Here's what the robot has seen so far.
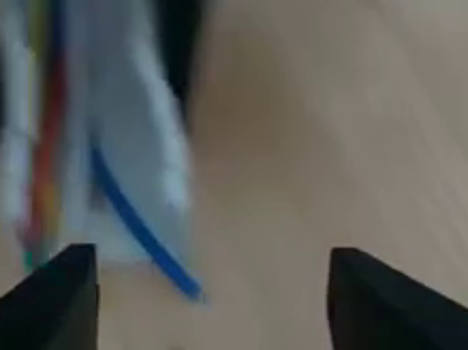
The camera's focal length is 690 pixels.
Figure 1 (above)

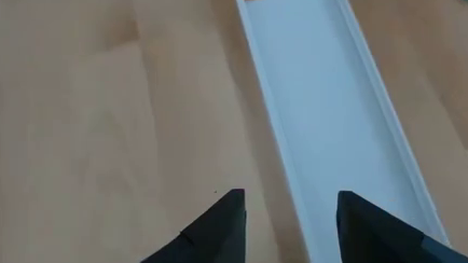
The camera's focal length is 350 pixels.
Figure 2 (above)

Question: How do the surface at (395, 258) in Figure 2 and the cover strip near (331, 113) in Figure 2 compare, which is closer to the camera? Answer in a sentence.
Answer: The surface at (395, 258) in Figure 2 is nearer the lens.

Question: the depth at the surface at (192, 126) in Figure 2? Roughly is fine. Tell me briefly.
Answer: 167 millimeters.

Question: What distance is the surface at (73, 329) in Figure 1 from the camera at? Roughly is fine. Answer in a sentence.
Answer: I'd estimate 84 millimeters.

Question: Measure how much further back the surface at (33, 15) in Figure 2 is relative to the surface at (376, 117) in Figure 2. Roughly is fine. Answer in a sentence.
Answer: The surface at (33, 15) in Figure 2 is farther by 66 millimeters.

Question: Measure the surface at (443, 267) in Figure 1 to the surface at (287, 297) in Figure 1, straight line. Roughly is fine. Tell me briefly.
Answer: Around 50 millimeters, point to point.

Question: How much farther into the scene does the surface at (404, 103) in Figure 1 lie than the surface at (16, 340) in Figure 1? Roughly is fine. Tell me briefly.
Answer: 178 millimeters more distance.

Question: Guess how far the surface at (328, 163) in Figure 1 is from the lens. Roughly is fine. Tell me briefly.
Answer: 236 millimeters, roughly.

